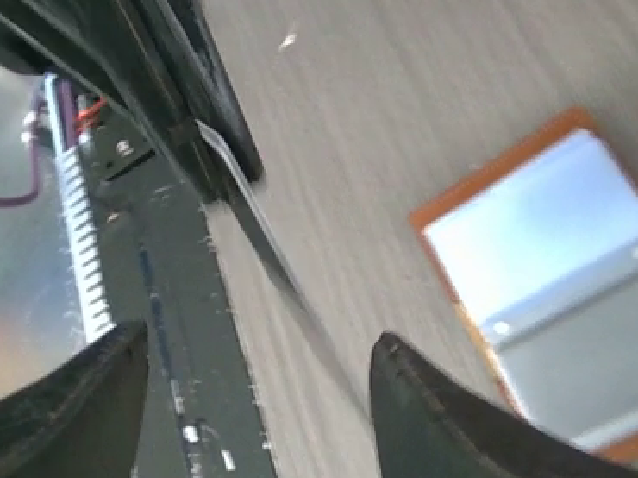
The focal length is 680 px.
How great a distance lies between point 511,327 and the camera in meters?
0.336

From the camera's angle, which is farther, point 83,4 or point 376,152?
point 376,152

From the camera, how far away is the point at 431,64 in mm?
402

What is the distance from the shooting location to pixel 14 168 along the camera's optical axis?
1.908 ft

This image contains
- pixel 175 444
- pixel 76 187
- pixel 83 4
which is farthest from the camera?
pixel 76 187

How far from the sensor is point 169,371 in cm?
44.4

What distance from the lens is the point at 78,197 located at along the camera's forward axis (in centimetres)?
52.7

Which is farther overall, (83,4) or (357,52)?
(357,52)

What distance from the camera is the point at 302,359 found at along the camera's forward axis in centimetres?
39.9

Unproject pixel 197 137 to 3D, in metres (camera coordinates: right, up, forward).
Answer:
(-0.025, 0.020, 0.135)

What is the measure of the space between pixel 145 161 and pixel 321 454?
0.828 ft

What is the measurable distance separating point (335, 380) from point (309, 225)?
0.315ft

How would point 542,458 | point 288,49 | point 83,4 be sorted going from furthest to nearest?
point 288,49 → point 83,4 → point 542,458

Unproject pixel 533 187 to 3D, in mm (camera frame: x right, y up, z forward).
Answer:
(107, 26, 346)

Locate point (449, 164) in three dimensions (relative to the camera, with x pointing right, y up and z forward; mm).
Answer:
(72, 41, 382)

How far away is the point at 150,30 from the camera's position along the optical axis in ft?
0.404

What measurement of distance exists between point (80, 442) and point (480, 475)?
0.183 feet

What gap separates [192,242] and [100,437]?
1.175 feet

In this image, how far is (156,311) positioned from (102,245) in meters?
0.079

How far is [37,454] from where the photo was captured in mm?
76

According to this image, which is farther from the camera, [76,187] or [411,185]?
[76,187]

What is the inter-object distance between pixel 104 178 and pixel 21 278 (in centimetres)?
11.6

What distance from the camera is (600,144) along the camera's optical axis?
34.0 centimetres
